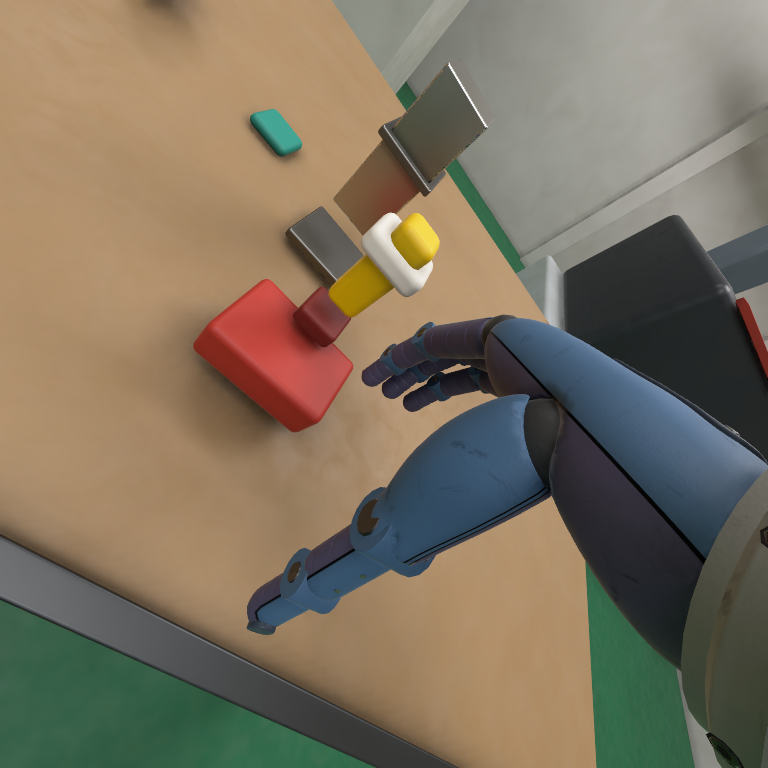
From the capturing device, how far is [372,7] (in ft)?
5.365

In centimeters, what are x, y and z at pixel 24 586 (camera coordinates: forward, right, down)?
(16.0, -16.7, 9.4)

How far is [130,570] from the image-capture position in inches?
7.77

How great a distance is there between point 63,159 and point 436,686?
20.49 inches

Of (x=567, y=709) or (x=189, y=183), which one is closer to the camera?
(x=189, y=183)

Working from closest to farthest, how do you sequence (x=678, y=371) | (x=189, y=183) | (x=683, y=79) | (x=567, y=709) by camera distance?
(x=189, y=183)
(x=567, y=709)
(x=678, y=371)
(x=683, y=79)

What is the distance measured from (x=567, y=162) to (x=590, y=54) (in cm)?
71.5

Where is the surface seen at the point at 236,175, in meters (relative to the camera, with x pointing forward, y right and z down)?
(0.350, -0.150, -0.213)

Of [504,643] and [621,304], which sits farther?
[621,304]

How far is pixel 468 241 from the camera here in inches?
28.77

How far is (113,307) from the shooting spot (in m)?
0.235

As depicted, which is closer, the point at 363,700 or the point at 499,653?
the point at 363,700

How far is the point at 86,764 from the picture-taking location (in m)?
0.649

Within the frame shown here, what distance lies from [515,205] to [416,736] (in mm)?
4062

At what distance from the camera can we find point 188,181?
309mm

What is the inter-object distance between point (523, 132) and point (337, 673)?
3.986 meters

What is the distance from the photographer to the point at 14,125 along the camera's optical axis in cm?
23.1

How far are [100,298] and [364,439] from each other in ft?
0.782

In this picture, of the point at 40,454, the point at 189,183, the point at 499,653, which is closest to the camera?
the point at 40,454

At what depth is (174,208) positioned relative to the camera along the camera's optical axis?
0.954ft

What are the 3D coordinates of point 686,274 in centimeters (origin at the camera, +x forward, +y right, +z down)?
(151.6, 133.9, -48.5)

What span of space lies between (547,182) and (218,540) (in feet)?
13.210

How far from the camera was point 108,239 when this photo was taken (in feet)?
0.811
